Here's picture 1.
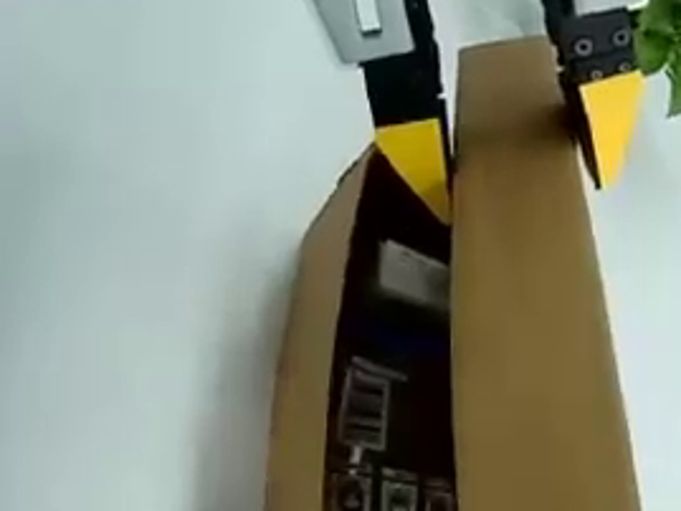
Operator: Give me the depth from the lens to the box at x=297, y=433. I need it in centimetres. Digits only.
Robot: 21.8
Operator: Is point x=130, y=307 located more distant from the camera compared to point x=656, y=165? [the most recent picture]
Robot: Nope
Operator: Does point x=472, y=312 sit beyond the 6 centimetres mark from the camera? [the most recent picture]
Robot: Yep
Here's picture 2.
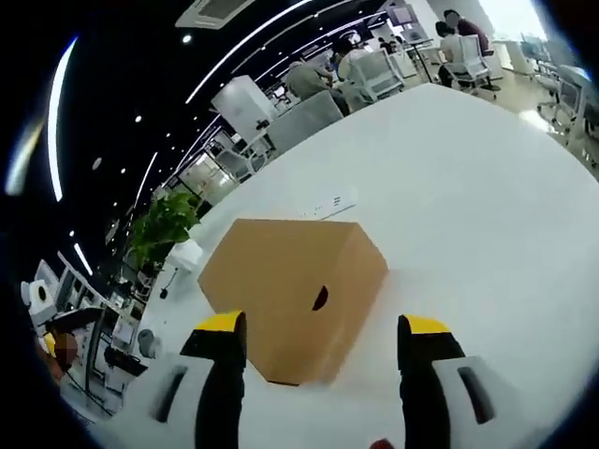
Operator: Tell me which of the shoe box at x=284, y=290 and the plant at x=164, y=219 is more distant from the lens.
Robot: plant
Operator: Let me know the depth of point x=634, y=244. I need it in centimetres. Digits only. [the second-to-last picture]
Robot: 53.3
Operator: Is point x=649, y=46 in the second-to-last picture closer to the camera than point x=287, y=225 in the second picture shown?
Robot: Nope
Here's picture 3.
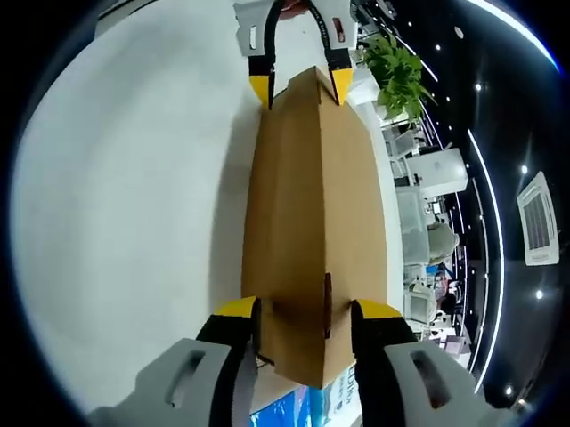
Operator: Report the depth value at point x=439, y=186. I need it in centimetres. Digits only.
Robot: 370.9
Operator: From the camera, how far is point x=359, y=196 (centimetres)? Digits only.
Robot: 16.4
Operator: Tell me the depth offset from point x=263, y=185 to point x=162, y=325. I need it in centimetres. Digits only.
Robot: -7.0
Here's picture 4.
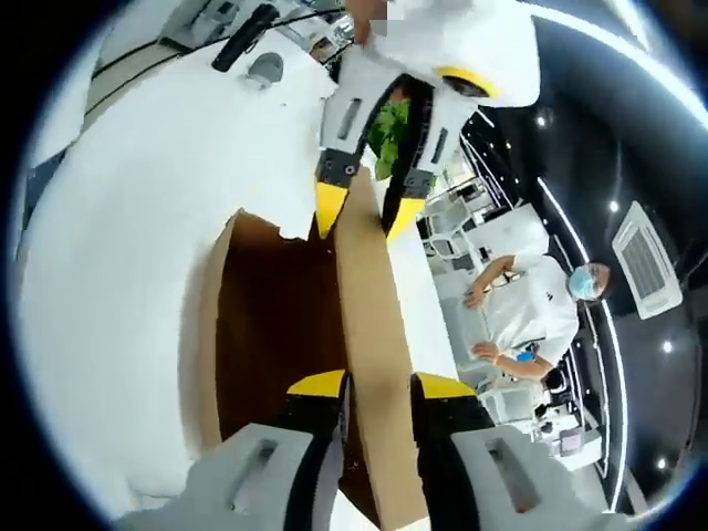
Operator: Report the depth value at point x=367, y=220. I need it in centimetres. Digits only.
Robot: 16.9
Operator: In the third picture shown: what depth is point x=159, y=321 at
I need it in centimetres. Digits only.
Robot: 10.0
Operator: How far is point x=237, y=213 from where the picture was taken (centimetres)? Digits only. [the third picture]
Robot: 17.7
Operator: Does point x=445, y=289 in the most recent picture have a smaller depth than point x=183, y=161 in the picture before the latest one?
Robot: Nope
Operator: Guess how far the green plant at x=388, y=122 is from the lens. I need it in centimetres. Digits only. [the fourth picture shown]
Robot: 52.1
